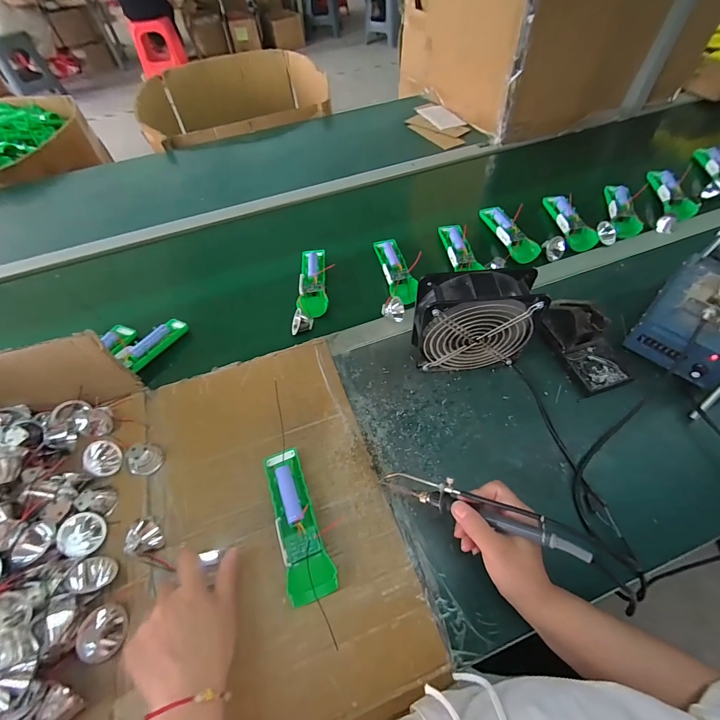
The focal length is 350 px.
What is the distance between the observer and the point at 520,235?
613 millimetres

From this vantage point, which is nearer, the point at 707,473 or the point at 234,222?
the point at 707,473

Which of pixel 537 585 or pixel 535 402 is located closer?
pixel 537 585

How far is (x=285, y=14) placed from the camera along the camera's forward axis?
198.9cm

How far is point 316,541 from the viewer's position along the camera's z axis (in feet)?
1.220

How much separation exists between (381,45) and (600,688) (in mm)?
2641

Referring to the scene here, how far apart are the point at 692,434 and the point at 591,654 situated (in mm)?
300

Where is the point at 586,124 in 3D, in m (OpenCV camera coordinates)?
(0.477, -0.495, 0.745)

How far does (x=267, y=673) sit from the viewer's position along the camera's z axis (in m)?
0.328

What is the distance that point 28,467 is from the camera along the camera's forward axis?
0.403 m

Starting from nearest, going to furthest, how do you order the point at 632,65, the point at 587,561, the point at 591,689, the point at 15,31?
the point at 591,689, the point at 587,561, the point at 632,65, the point at 15,31

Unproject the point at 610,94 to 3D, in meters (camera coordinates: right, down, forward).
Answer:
(0.496, -0.526, 0.699)

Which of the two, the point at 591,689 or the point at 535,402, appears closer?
the point at 591,689

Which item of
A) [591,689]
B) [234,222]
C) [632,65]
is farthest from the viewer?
[234,222]

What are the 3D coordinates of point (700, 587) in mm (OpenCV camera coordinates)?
(722, 482, 748)

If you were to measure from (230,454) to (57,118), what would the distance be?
3.712 ft

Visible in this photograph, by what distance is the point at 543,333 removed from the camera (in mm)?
522

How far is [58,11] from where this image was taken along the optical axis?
1.822 m

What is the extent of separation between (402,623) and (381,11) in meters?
2.575

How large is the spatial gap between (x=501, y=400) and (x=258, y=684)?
0.409 metres

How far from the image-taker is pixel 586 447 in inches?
17.16

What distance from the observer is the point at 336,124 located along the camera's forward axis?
3.138 feet

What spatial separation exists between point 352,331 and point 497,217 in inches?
13.73
